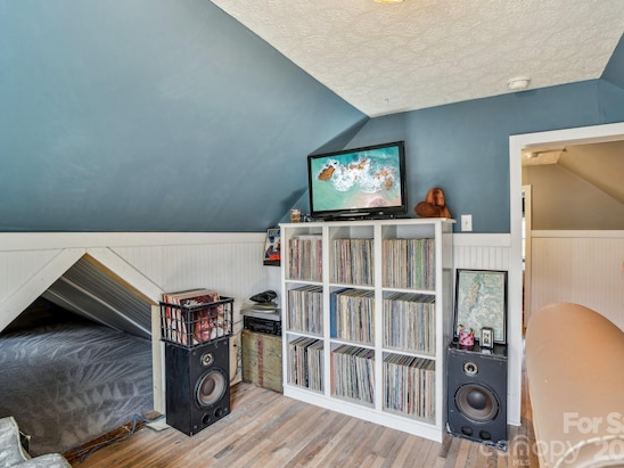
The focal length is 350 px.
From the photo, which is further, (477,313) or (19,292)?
(477,313)

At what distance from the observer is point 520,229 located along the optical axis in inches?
88.7

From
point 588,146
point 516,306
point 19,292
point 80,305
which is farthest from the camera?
point 80,305

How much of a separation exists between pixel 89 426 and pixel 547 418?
2882 mm

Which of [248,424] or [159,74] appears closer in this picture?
[159,74]

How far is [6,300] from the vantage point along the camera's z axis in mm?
1806

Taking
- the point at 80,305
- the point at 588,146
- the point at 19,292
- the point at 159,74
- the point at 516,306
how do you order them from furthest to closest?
the point at 80,305 → the point at 588,146 → the point at 516,306 → the point at 19,292 → the point at 159,74

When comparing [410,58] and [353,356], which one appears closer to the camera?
[410,58]

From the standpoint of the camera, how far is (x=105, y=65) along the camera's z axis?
1.41m

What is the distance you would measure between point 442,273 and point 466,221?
1.72 feet

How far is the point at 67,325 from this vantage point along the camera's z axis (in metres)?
4.96

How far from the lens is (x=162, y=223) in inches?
94.6

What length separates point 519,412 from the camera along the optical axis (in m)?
2.31

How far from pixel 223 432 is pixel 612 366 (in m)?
2.38

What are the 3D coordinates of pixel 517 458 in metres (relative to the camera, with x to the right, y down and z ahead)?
(1.16, 1.26, 1.97)

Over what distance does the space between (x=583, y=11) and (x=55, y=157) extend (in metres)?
2.31

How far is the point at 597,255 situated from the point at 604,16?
3.11 metres

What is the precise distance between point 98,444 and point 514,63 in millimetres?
3233

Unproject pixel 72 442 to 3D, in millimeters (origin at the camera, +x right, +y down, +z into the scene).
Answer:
(-1474, 1283, 2194)

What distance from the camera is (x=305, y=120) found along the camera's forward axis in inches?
93.7

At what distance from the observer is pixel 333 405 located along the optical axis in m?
2.54

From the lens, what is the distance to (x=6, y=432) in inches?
59.2

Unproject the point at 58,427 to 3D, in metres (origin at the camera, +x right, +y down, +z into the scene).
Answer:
(-1.67, 1.28, 2.36)
